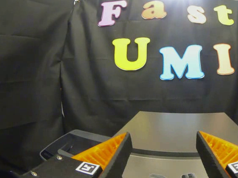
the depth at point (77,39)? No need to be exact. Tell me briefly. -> I'd say 67 cm.
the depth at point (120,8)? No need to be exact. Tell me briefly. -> I'd say 60 cm.
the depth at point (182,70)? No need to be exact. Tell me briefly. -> I'd say 56 cm.
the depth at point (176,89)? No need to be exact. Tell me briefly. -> I'd say 58 cm.
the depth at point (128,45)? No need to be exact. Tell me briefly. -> I'd say 61 cm.
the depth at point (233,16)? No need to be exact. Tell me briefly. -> I'd say 44 cm.
